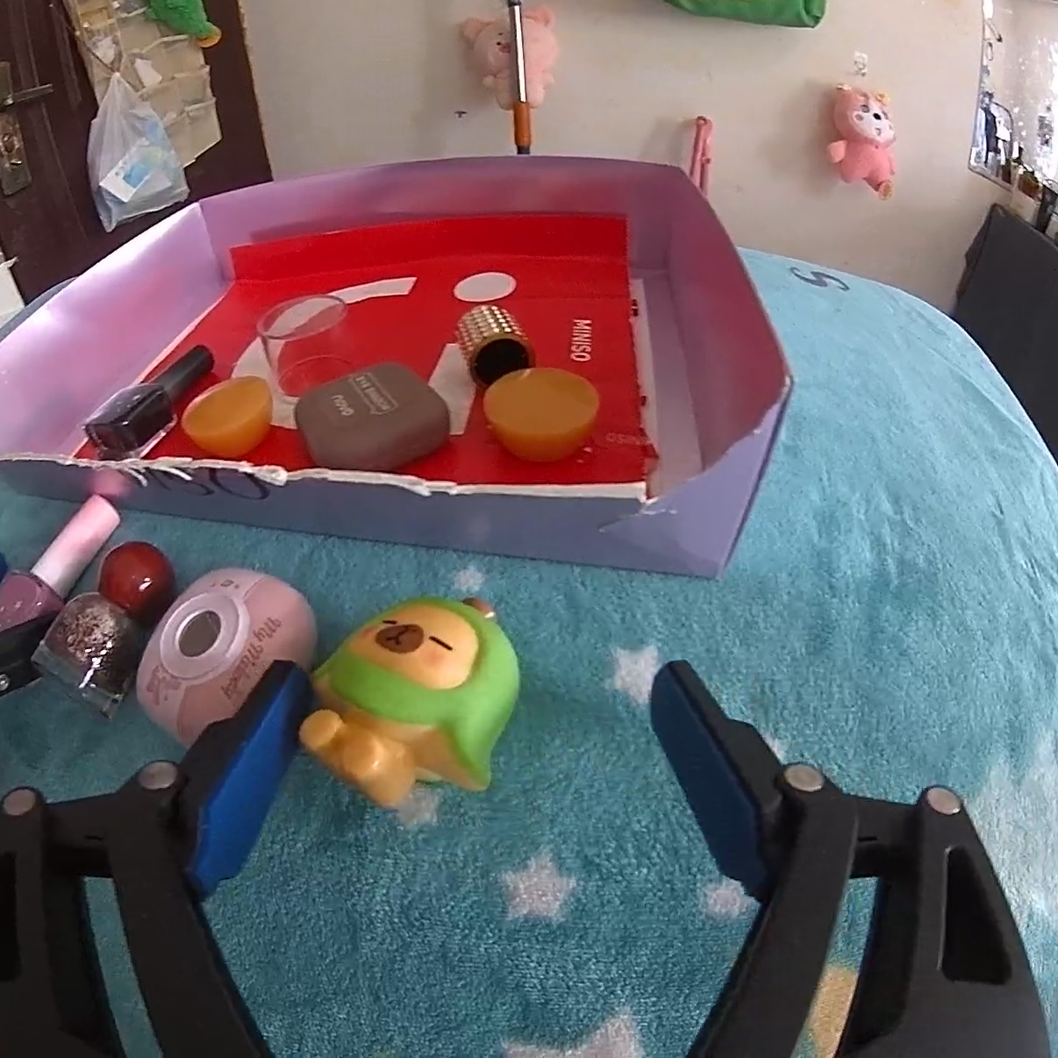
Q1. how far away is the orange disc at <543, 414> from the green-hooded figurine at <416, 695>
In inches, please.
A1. 4.0 in.

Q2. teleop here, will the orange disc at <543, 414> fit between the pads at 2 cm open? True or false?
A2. False.

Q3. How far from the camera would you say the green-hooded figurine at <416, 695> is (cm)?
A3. 9.5 cm.

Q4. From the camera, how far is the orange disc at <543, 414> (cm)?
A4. 16.4 cm.

